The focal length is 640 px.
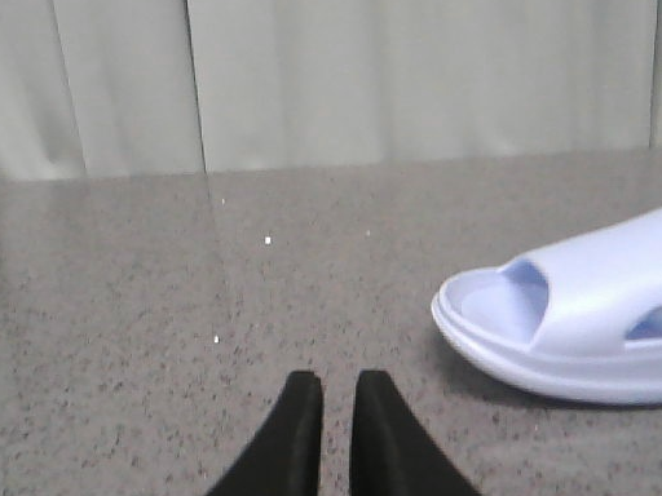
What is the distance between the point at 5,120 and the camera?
639mm

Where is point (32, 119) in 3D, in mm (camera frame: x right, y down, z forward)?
(-294, -127, 635)

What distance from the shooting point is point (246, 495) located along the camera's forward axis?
2.91 inches

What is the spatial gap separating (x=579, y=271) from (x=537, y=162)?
0.346m

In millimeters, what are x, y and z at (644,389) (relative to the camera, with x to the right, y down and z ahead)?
(126, 57, 257)

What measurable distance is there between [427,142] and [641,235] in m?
0.369

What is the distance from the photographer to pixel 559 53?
595 mm

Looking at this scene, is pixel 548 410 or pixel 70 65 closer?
pixel 548 410

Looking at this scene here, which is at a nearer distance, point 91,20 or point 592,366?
point 592,366

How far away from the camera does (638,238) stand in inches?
11.25

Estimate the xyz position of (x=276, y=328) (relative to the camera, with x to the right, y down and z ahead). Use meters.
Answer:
(-0.029, 0.043, 0.342)

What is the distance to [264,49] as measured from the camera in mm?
590

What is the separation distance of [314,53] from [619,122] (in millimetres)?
303

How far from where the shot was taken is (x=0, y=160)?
65.3cm

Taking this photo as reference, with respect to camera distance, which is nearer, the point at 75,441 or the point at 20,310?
the point at 75,441

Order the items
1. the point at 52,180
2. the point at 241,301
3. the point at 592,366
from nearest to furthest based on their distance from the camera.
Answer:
the point at 592,366 < the point at 241,301 < the point at 52,180

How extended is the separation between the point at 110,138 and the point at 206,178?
104 millimetres

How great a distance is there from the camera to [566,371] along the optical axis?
258 mm

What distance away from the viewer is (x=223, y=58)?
59.6cm

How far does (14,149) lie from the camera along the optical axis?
0.649m

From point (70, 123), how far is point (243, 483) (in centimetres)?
62.3

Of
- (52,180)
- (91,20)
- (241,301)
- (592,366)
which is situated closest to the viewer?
(592,366)

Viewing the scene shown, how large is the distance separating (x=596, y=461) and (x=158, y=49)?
516 mm
